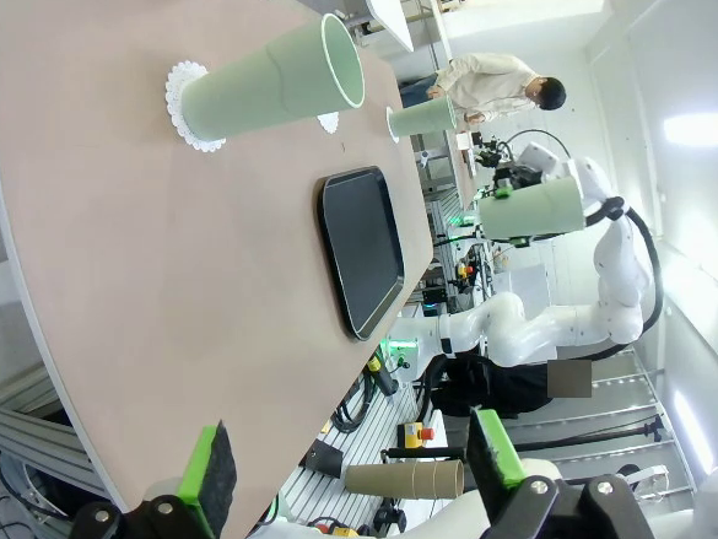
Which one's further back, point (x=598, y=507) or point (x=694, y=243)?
Point (x=694, y=243)

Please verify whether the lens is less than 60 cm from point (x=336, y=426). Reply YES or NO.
NO

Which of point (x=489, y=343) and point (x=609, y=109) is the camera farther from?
Point (x=609, y=109)

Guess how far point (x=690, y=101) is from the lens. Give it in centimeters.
261.4 cm

